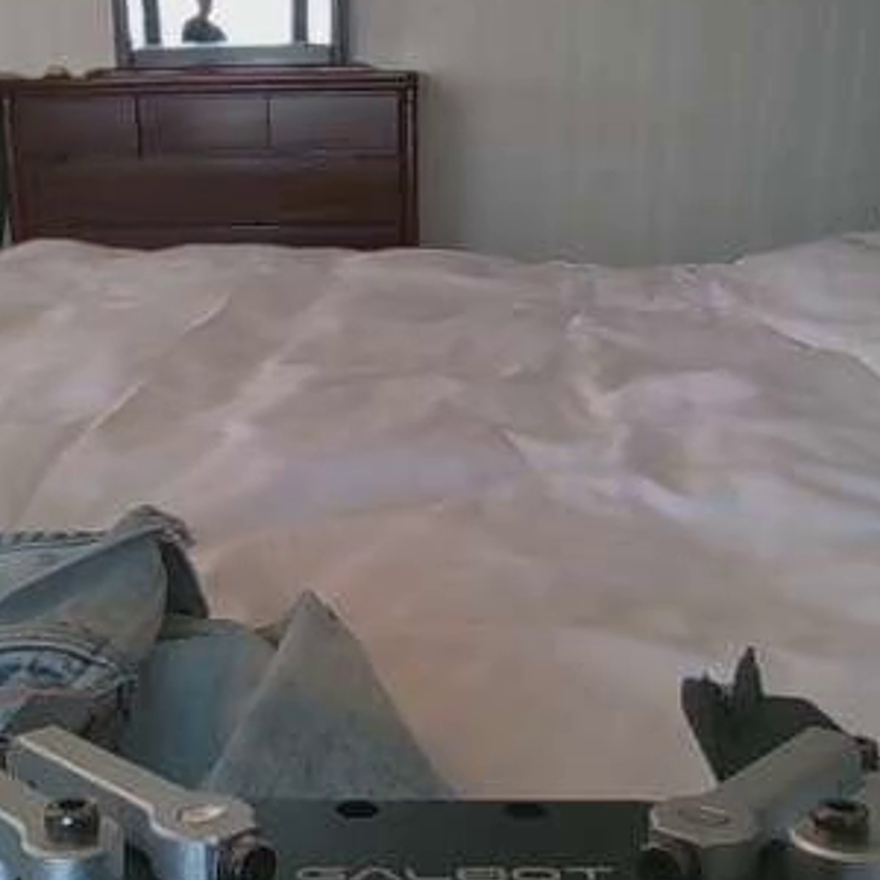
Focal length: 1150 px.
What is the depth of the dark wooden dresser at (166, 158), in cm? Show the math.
Actual size ≈ 113.2 cm
Endpoints: (7, 158), (415, 158)
Size in the image = 415 - 7 = 408 px
Distance from the camera = focal length × actual size / size in the image = 1150 × 113.2 / 408 = 319.1 cm
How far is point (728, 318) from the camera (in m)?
1.31
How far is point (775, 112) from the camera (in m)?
3.42
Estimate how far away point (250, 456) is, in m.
0.78
